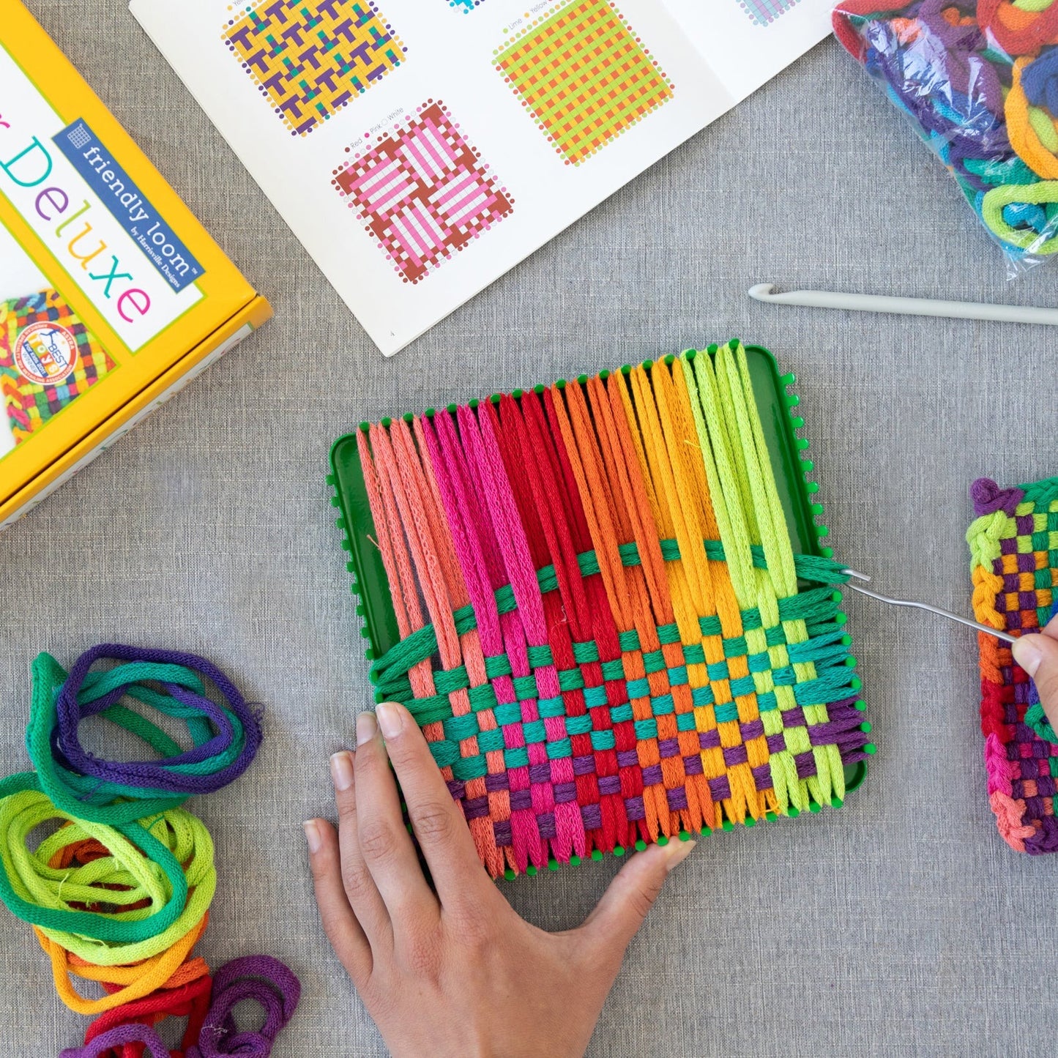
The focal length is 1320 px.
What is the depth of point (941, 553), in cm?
52.9
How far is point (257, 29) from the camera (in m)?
0.520
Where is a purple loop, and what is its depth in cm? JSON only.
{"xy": [183, 696], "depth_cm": 51.0}
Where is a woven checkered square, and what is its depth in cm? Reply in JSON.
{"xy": [606, 613], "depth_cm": 49.8}
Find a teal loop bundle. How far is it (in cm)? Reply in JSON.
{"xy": [104, 699], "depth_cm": 50.8}
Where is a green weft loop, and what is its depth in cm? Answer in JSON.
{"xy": [549, 582], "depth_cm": 49.8}
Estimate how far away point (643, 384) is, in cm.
50.1
